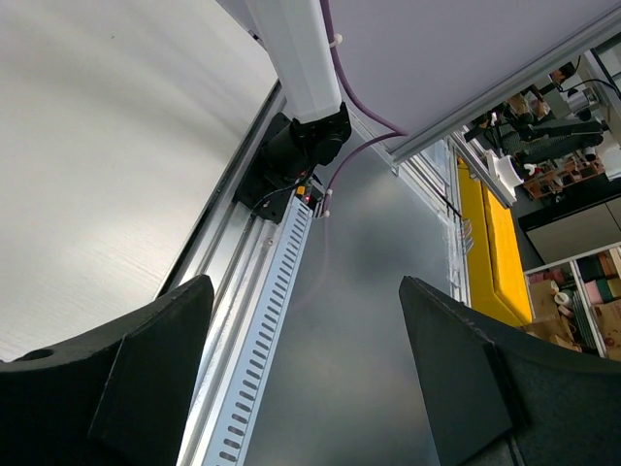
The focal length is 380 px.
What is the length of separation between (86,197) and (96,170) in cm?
3.3

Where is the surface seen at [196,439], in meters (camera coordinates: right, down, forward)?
(-0.100, 0.176, 0.324)

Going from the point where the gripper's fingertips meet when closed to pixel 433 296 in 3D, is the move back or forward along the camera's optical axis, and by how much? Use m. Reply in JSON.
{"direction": "back", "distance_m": 0.033}

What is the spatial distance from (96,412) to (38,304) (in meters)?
0.273

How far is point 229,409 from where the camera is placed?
356mm

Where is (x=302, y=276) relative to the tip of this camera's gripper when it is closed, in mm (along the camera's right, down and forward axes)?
(-11, 33, 347)

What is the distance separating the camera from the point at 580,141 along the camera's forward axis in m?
1.189

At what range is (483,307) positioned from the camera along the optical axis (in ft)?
8.076

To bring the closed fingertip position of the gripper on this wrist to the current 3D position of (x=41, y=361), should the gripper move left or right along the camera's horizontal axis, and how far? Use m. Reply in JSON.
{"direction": "left", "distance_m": 0.046}

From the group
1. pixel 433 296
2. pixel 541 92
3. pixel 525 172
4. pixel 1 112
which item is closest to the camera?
pixel 433 296

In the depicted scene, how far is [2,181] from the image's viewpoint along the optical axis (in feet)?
0.984

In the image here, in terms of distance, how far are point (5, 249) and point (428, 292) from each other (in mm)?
316

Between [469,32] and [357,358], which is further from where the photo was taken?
[469,32]

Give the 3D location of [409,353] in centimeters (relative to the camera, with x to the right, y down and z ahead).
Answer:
(15.5, 18.6, 59.6)

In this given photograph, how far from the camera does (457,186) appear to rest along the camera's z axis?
1087 millimetres

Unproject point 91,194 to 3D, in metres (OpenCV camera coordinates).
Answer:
(-0.203, -0.039, 0.346)

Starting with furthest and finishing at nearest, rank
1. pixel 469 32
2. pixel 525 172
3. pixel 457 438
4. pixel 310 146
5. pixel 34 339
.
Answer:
pixel 525 172 → pixel 469 32 → pixel 310 146 → pixel 34 339 → pixel 457 438

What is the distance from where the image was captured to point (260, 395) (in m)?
0.383

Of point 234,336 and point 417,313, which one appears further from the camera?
point 234,336

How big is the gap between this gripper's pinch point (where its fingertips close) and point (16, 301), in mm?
252

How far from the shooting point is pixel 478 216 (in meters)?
2.782

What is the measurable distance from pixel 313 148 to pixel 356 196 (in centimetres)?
22.8

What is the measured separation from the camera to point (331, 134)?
1.444ft

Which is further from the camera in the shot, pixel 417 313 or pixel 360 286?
pixel 360 286

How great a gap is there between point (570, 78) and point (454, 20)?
1.246 ft

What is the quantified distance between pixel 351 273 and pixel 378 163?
308mm

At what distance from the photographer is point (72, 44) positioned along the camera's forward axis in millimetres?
394
